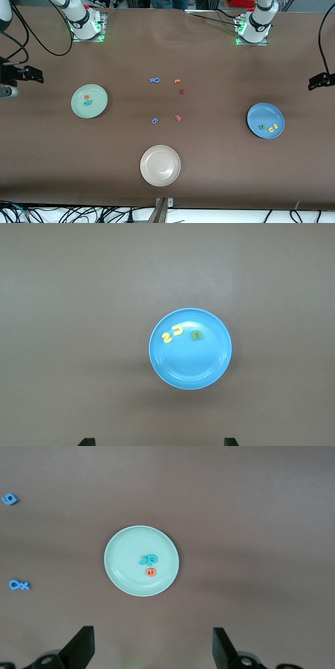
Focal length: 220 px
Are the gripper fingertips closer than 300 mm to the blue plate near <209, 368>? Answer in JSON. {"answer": false}
